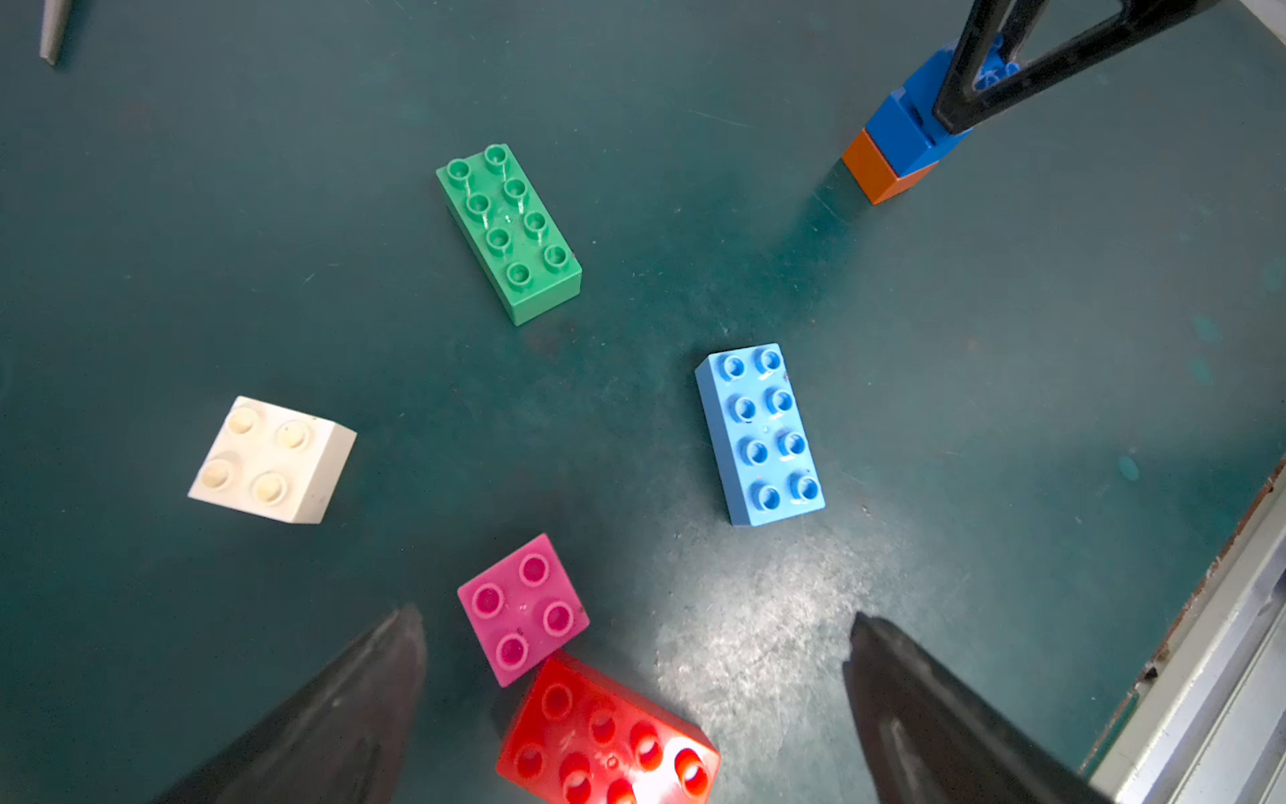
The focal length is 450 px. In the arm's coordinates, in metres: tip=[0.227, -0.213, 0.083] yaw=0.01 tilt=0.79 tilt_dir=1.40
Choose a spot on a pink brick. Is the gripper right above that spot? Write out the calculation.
Pink brick: at (520, 601)
Where the gripper would land: (604, 604)
Offset right in the image ≈ -0.028 m
Offset up in the image ≈ 0.003 m
Image right, in the arm's axes = (cos(yaw), sin(yaw)) = (cos(0.01), sin(0.01)) = (1.000, 0.010)
Image up, in the arm's axes = (-sin(yaw), cos(yaw)) = (-0.010, 1.000)
Move = offset right × image right + offset up × image up = -0.028 × (1.000, 0.010) + 0.003 × (-0.010, 1.000) = (-0.028, 0.003) m
Goal = tip + move = (0.227, -0.213) + (-0.028, 0.003) = (0.199, -0.210) m
Length of the move = √((-0.028)² + 0.003²) = 0.028 m
Lined up (within 0.02 m)? 0.028 ≥ 0.02, so no
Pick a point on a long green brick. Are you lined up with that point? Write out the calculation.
Long green brick: at (502, 216)
Where the gripper would land: (604, 604)
Offset right in the image ≈ -0.045 m
Offset up in the image ≈ 0.135 m
Image right, in the arm's axes = (cos(yaw), sin(yaw)) = (cos(0.01), sin(0.01)) = (1.000, 0.010)
Image up, in the arm's axes = (-sin(yaw), cos(yaw)) = (-0.010, 1.000)
Move = offset right × image right + offset up × image up = -0.045 × (1.000, 0.010) + 0.135 × (-0.010, 1.000) = (-0.046, 0.135) m
Goal = tip + move = (0.227, -0.213) + (-0.046, 0.135) = (0.181, -0.078) m
Length of the move = √((-0.046)² + 0.135²) = 0.143 m
Lined up (within 0.02 m)? 0.143 ≥ 0.02, so no
